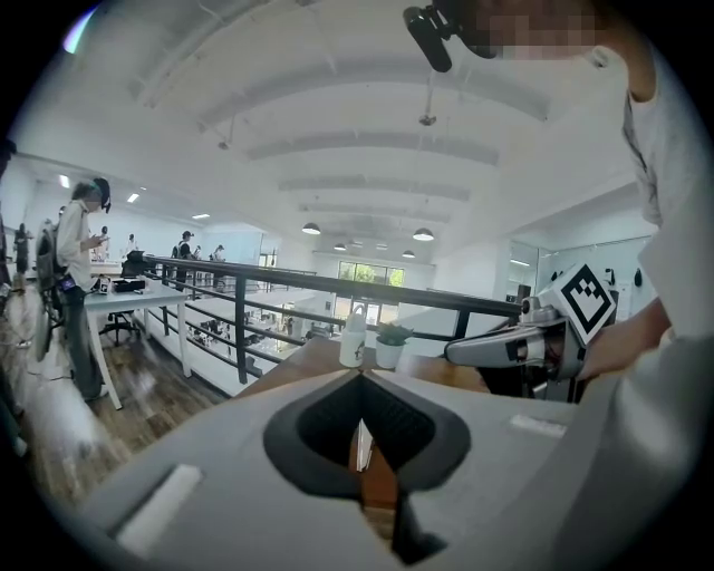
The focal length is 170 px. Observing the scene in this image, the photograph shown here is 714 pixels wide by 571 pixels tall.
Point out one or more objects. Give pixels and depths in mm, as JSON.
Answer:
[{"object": "bottle", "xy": [354, 340], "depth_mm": 538}]

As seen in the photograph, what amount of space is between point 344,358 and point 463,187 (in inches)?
175.24

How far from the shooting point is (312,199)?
4.61m

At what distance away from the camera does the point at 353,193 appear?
164.73 inches

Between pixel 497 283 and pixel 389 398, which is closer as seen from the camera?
pixel 389 398

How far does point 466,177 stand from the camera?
2912 mm

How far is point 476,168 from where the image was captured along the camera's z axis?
259.7cm

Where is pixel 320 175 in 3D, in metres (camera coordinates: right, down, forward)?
(-0.975, -2.803, 3.745)

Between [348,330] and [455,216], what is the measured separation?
5064 mm

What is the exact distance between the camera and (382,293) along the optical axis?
834 millimetres

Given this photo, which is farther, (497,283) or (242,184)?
(242,184)

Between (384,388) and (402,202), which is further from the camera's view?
(402,202)

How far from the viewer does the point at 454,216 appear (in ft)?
13.94

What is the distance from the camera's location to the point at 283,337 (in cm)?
97.6

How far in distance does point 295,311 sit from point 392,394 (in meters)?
0.97

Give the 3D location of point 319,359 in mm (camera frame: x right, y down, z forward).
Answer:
(-144, 265, 572)

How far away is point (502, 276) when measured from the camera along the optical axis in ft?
9.29

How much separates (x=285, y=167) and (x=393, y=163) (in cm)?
260.2
